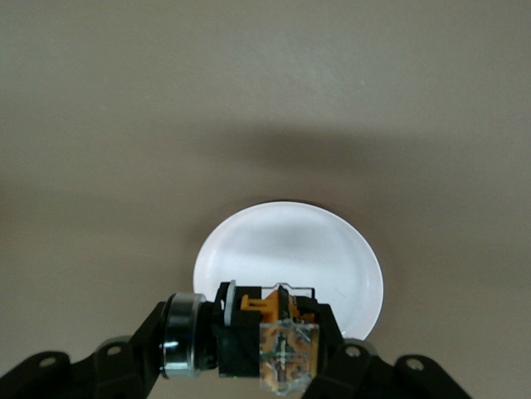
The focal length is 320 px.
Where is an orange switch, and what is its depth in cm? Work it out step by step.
Pixel: (263, 341)
Edges: (260, 346), (318, 329)
Size in pixels = √((318 − 260)² + (346 − 329)²) = 60 px
Actual size ≈ 2.3 cm
Depth = focal length × actual size / size in pixels = 320 × 2.3 / 60 = 12.3 cm
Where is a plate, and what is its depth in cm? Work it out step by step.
Pixel: (289, 250)
Edges: (207, 238), (384, 286)
Size in pixels = √((384 − 207)² + (286 − 238)²) = 183 px
Actual size ≈ 17.1 cm
Depth = focal length × actual size / size in pixels = 320 × 17.1 / 183 = 29.9 cm
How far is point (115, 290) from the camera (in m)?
0.36
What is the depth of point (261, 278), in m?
0.33
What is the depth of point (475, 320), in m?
0.32
